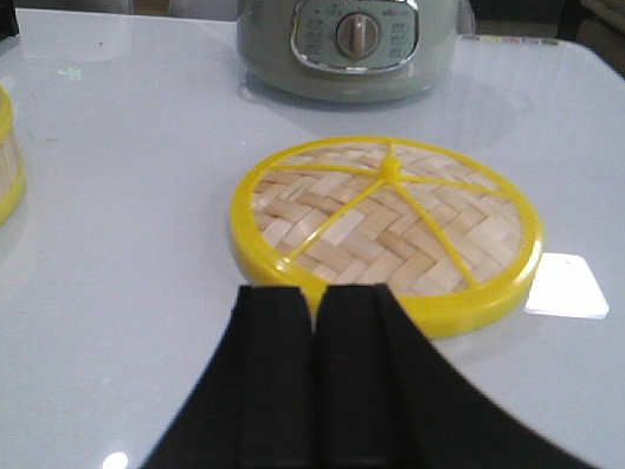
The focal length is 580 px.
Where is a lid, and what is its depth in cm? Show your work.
Location: (407, 214)
Edges: (234, 195), (535, 265)
Size in pixels = sqrt((535 - 234)^2 + (265 - 195)^2) = 309 px
Physical size: about 20.7 cm
Distance from the camera = focal length * physical size / size in pixels = 580 * 20.7 / 309 = 38.9 cm
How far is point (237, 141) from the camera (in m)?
0.536
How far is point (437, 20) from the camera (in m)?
0.577
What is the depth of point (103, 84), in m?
0.633
